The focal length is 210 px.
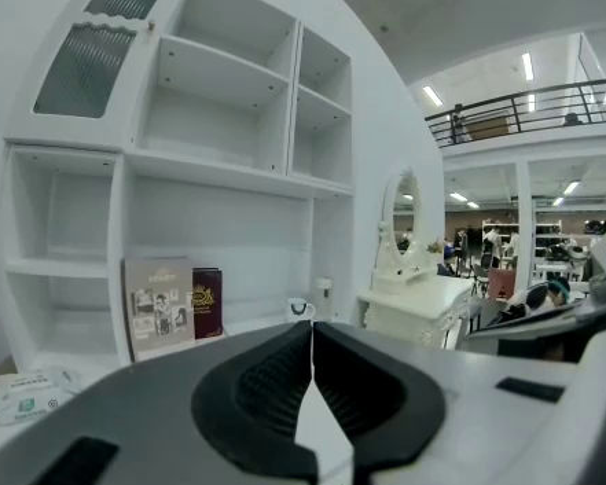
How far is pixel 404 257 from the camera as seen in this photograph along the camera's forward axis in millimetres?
1430

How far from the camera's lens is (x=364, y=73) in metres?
1.121

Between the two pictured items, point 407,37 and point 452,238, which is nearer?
point 407,37

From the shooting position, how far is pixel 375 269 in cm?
129.1

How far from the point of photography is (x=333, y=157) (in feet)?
2.665

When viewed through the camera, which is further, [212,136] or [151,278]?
[212,136]

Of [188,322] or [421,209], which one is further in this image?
[421,209]

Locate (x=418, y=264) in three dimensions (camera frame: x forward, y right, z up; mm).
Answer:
(1583, 950, -198)

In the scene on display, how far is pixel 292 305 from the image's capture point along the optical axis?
73.0 cm

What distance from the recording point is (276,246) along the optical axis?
2.850 feet

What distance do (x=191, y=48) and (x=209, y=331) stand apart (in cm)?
85.4

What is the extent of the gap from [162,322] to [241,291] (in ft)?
1.105

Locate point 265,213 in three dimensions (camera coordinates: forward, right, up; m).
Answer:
(0.828, -0.151, 0.116)

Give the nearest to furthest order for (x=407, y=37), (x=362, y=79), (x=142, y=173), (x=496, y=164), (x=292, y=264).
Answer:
(x=142, y=173)
(x=292, y=264)
(x=362, y=79)
(x=496, y=164)
(x=407, y=37)

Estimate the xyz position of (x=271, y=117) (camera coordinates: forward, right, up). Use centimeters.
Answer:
(62.8, -11.1, 42.5)

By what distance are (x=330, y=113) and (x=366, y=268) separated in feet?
2.959

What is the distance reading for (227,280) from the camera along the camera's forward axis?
759mm

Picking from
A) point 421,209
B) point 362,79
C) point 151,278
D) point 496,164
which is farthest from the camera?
point 496,164

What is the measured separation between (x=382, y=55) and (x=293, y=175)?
1697 millimetres

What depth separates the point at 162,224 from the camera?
613 mm

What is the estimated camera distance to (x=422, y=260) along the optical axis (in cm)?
165.3

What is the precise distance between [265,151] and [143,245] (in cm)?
51.0

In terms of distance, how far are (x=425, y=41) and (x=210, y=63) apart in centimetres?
559.7
